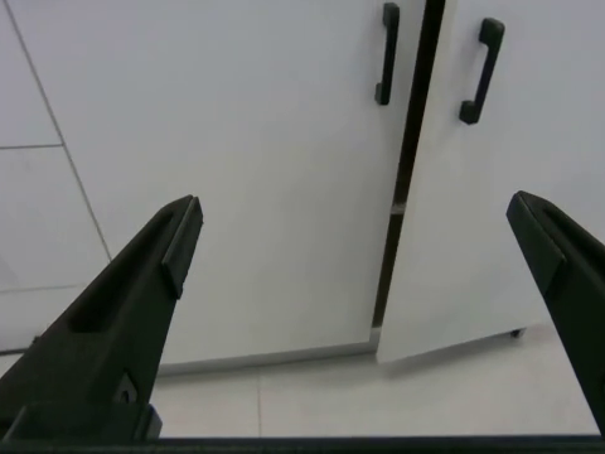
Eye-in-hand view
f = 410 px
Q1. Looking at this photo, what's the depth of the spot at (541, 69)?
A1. 463 millimeters

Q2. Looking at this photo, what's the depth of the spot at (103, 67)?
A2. 421 millimeters

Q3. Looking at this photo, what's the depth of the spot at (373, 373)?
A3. 801 millimeters

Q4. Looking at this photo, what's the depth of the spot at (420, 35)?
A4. 433 millimeters

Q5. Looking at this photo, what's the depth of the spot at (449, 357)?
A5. 828 millimeters

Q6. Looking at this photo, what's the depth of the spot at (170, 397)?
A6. 768 millimeters

